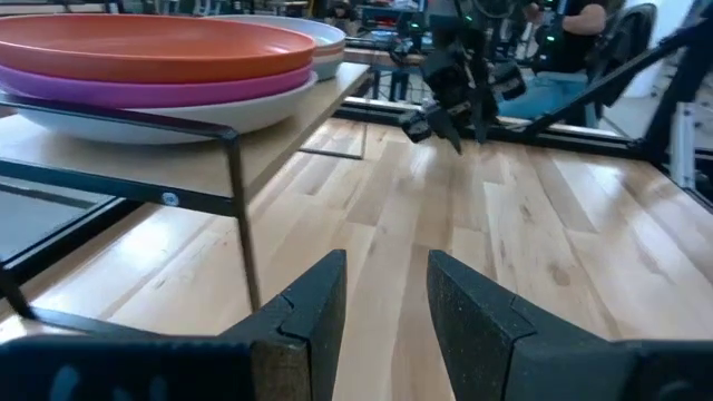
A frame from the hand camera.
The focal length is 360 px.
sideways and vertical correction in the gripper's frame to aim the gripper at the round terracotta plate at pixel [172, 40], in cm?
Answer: left by 17.0 cm, up by 8.2 cm
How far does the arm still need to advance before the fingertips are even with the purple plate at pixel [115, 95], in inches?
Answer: 3.0 in
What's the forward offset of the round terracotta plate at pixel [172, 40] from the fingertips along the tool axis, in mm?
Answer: 235 mm
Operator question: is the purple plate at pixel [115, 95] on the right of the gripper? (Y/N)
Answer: N
